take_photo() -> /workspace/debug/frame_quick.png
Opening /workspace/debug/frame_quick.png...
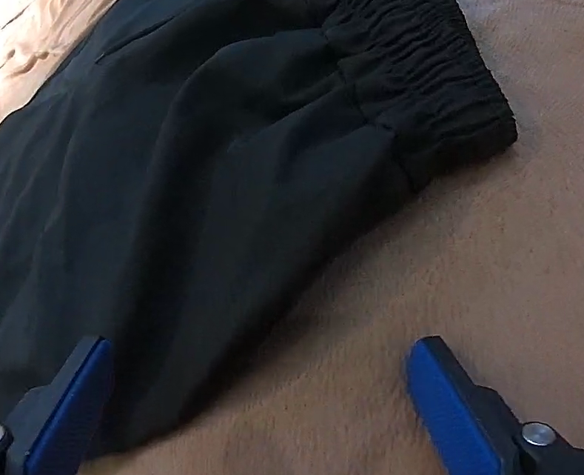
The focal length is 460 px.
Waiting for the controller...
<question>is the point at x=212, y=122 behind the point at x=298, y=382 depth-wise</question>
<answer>yes</answer>
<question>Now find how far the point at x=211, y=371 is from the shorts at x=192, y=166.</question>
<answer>My estimate is 74 millimeters.</answer>
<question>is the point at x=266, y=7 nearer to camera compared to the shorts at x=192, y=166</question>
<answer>no</answer>
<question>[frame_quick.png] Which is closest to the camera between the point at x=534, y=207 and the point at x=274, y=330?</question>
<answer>The point at x=534, y=207, by the look of it.</answer>
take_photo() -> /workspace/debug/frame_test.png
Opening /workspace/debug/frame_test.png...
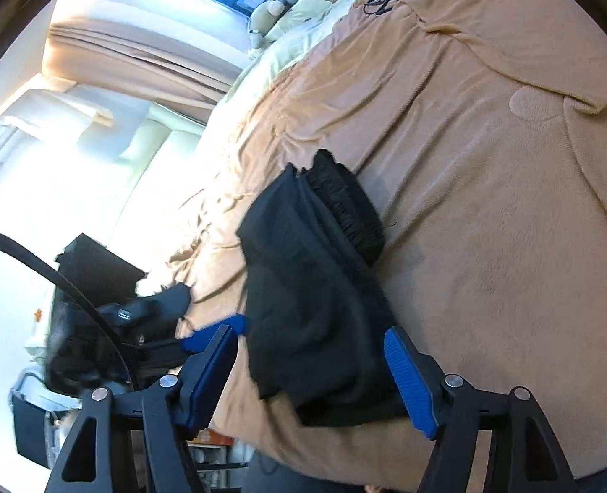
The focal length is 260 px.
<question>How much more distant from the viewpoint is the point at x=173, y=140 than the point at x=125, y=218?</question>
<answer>My estimate is 337 millimeters.</answer>
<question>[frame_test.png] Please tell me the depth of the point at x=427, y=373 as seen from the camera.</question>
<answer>I'd estimate 79 millimeters.</answer>
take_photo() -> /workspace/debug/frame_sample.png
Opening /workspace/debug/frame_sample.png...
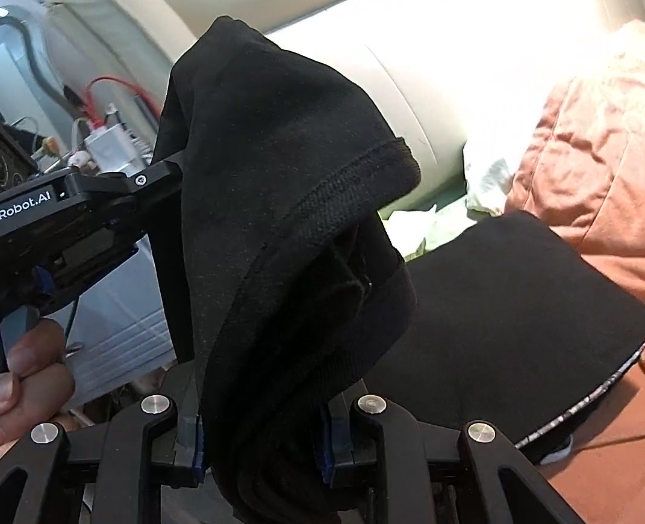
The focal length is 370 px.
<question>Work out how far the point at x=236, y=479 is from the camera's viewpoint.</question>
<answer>Close to 84 millimeters.</answer>
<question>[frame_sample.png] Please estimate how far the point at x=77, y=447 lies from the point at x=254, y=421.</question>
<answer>About 41 millimeters, straight-line.</answer>
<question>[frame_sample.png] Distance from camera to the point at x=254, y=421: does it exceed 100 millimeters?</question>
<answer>no</answer>
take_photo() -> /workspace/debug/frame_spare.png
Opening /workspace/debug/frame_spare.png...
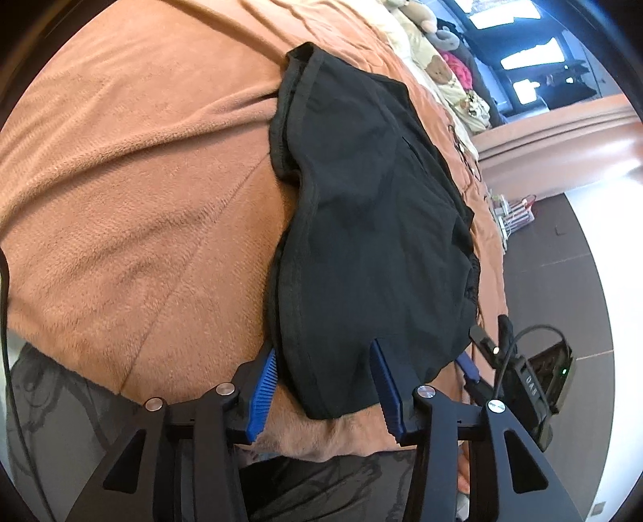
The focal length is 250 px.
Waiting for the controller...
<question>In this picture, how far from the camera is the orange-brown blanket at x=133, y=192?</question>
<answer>Maybe 63 millimeters.</answer>
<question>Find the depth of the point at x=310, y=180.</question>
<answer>Roughly 110 millimeters.</answer>
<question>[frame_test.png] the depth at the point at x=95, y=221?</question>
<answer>1048 millimeters, roughly.</answer>
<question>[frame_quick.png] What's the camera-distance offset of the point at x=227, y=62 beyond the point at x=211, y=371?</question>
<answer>That's about 26 millimeters.</answer>
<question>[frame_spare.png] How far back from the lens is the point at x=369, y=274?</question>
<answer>Estimated at 136 millimeters.</answer>
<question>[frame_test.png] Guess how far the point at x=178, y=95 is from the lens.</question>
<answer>It's about 1406 millimeters away.</answer>
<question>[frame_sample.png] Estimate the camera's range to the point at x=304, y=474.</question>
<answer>Around 91 millimeters.</answer>
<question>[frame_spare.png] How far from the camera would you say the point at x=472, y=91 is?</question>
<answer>The depth is 1102 millimeters.</answer>
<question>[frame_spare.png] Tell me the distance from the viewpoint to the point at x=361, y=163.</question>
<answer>Around 145 millimeters.</answer>
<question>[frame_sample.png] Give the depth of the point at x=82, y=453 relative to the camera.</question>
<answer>Around 61 millimeters.</answer>
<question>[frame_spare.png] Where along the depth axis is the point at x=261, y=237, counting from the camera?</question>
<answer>104 millimeters or so.</answer>
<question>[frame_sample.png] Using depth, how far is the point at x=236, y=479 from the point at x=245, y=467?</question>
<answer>Somewhere around 7 millimeters.</answer>
